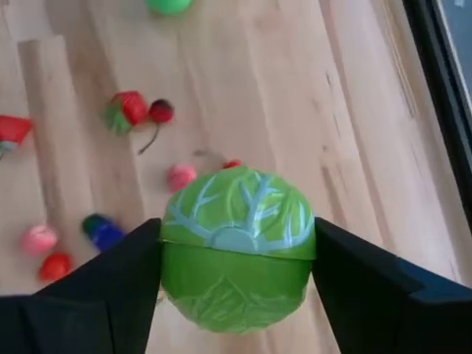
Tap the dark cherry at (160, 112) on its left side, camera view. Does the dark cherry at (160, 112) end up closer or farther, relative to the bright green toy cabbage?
closer
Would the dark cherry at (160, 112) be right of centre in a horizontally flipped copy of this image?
yes
